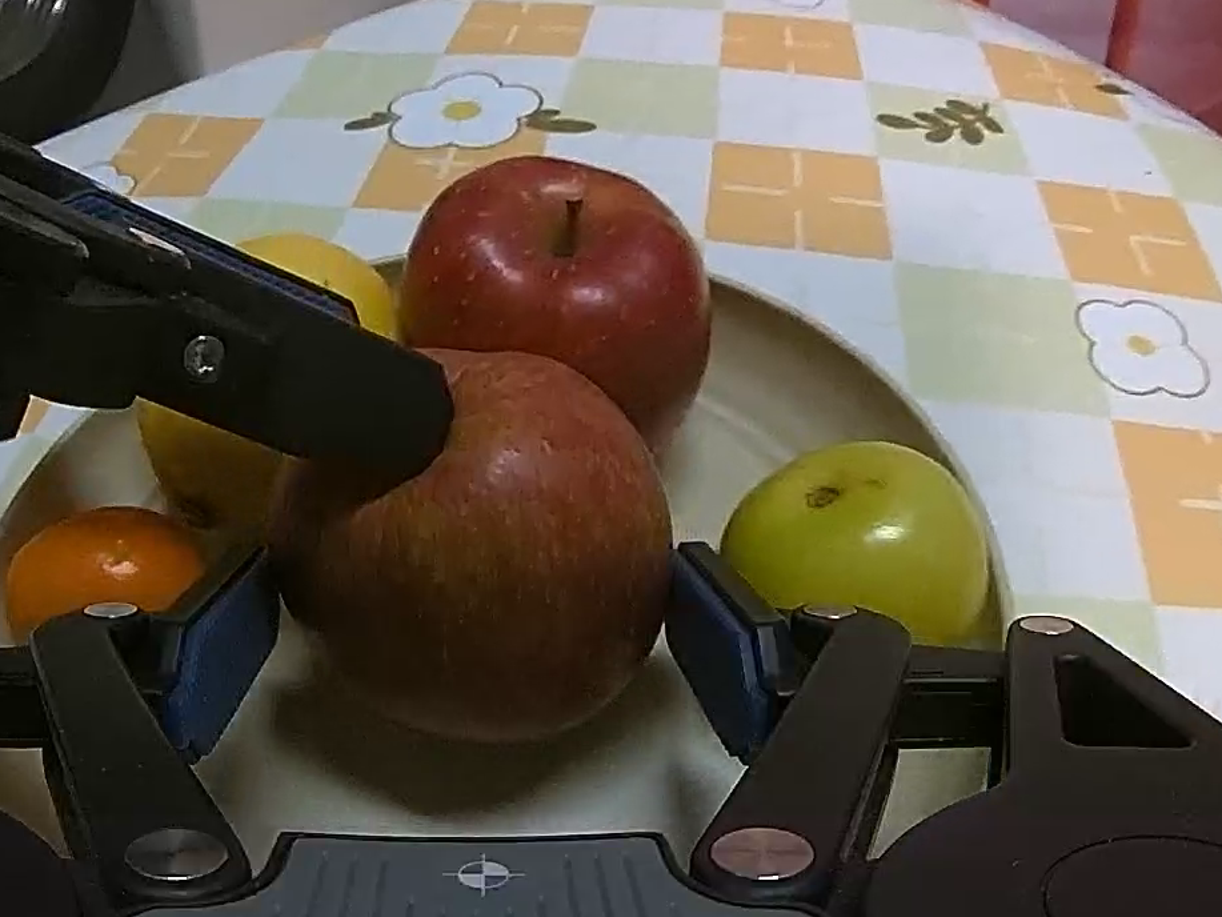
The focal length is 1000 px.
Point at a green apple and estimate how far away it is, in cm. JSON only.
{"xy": [853, 525], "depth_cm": 14.8}
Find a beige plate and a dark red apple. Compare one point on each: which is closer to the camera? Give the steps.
Beige plate: pixel (299, 760), depth ≈ 17.2 cm
Dark red apple: pixel (491, 597), depth ≈ 11.9 cm
Comparison: 11.9 < 17.2
Closer: dark red apple
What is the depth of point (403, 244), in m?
0.30
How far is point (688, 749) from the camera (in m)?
0.16
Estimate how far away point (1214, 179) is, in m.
0.28
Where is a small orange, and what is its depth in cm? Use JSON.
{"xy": [135, 555], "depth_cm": 17.5}
